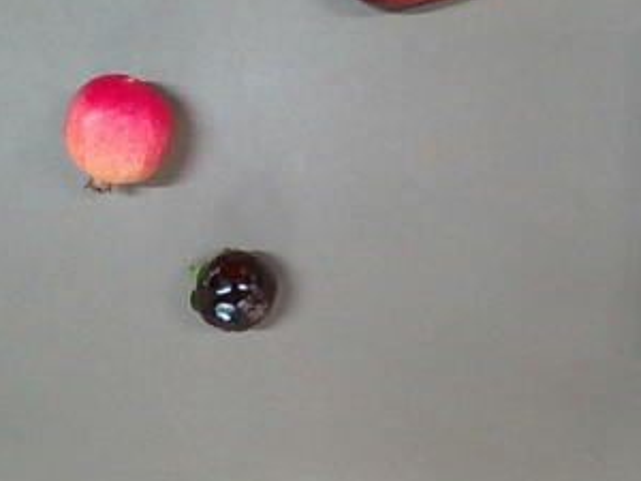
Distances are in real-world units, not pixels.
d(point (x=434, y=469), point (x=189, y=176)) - 0.301 meters
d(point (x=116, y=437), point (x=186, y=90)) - 0.285 meters
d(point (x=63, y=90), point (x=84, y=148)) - 0.092 meters
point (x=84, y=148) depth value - 0.600 meters
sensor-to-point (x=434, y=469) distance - 0.652 meters
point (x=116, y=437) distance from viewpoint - 0.692 meters
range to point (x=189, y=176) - 0.659 meters
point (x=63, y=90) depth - 0.668 meters
